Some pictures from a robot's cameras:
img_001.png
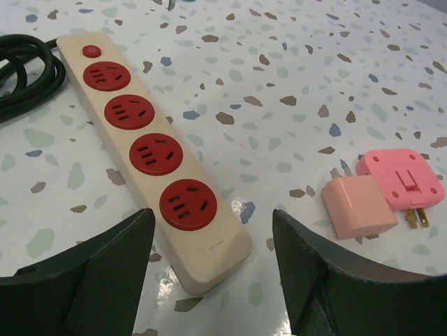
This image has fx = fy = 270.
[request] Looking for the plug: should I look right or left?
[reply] Right.
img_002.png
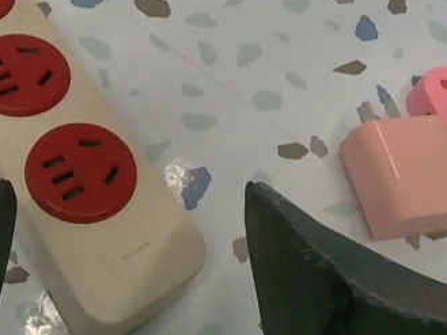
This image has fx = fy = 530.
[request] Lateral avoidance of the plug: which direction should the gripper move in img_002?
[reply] Left.
